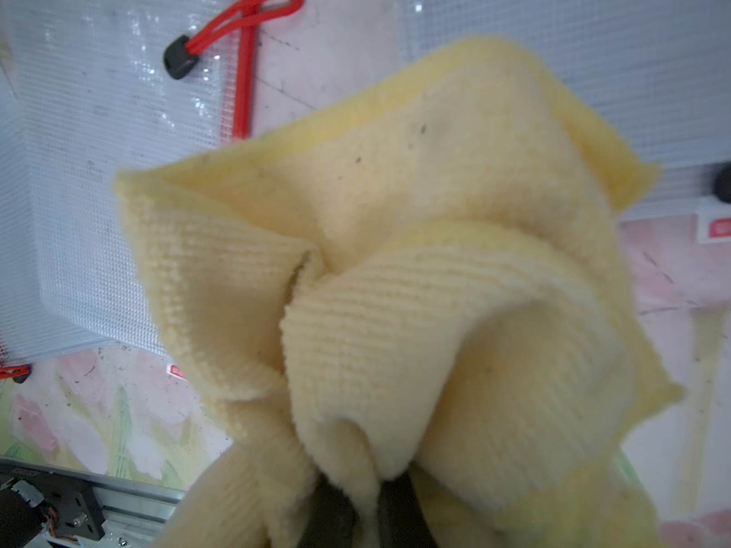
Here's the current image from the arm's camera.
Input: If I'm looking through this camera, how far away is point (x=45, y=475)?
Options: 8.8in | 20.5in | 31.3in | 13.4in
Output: 13.4in
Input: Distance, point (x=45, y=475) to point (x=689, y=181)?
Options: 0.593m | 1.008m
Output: 0.593m
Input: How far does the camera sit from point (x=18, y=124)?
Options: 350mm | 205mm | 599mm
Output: 205mm
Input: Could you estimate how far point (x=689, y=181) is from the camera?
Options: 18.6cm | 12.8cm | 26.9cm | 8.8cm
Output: 12.8cm
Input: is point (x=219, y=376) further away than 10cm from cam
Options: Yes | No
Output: No
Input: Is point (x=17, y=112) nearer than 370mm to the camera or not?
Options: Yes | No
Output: Yes
